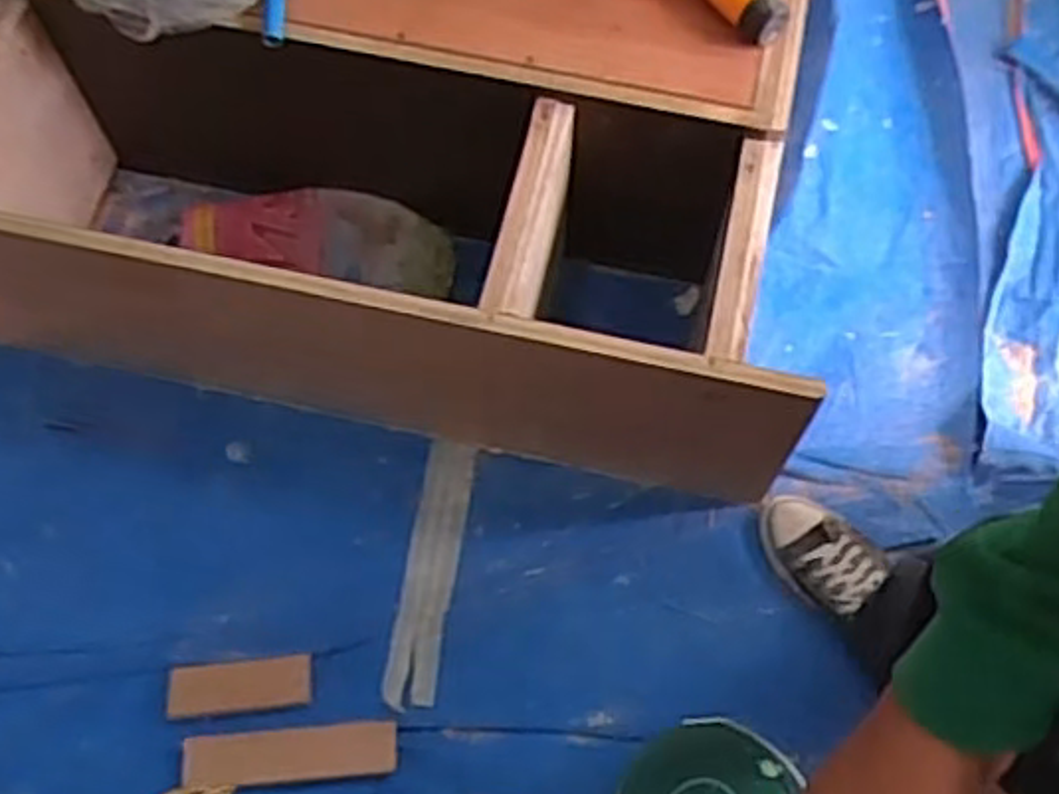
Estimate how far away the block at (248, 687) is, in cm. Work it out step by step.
Edges: (166, 694), (312, 679)
True size ≈ 16.2 cm
Apparent size = √((312 − 166)² + (694 − 679)²) = 147 px
Focal length ≈ 1120 px
Distance from the camera = focal length × true size ÷ apparent size = 1120 × 16.2 ÷ 147 = 123.4 cm
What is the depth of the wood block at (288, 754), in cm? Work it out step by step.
Edges: (180, 767), (397, 746)
True size ≈ 23.2 cm
Apparent size = √((397 − 180)² + (767 − 746)²) = 218 px
Distance from the camera = focal length × true size ÷ apparent size = 1120 × 23.2 ÷ 218 = 119.2 cm
